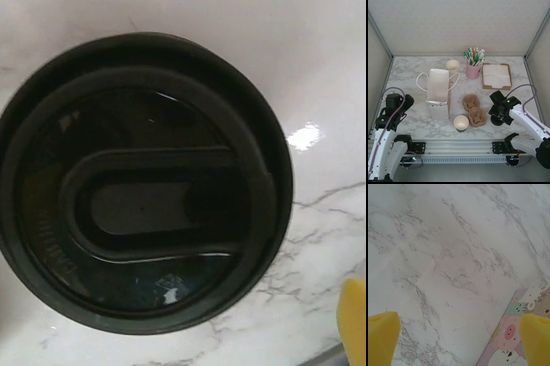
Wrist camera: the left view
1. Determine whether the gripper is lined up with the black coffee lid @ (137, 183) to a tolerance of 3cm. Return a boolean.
true
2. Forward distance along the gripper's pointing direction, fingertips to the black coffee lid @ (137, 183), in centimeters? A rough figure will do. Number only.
3
